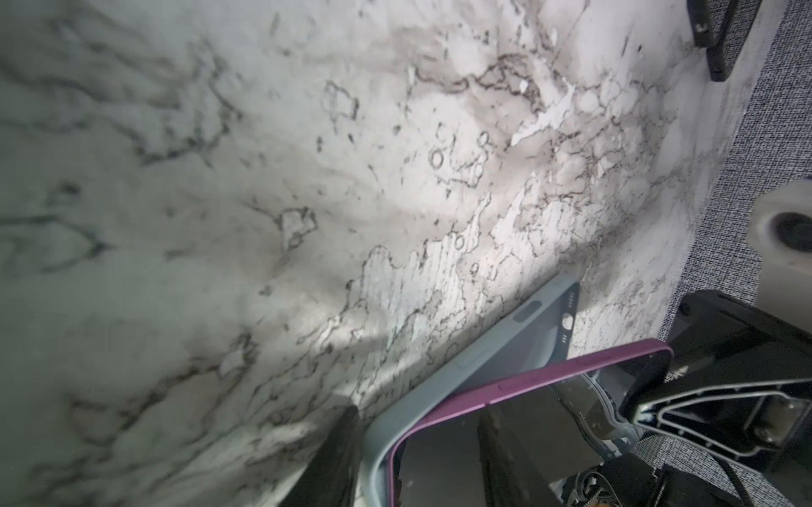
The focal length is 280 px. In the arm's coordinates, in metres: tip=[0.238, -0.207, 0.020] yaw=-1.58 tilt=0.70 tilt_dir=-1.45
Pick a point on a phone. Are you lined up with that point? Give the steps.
Phone: pixel (503, 446)
Spot straight below the gripper: (403, 411)
Offset right in the image ≈ 0.006 m
Offset up in the image ≈ 0.013 m (measured in the arm's xy plane; from this camera angle, the point appears below the landing spot)
Image right, in the arm's axes = (cos(yaw), sin(yaw)) = (cos(-1.58), sin(-1.58)) = (-0.009, -1.000)
Image up, in the arm's axes = (-sin(yaw), cos(yaw)) = (1.000, -0.009)
Move = offset right × image right + offset up × image up = 0.006 × (-0.009, -1.000) + 0.013 × (1.000, -0.009) = (0.013, -0.006) m
Target = tip + move = (0.238, -0.207) + (0.013, -0.006) = (0.251, -0.213) m
Length of the move = √(0.013² + (-0.006)²) = 0.014 m
Lined up (within 0.02 m)? 0.014 < 0.02, so yes
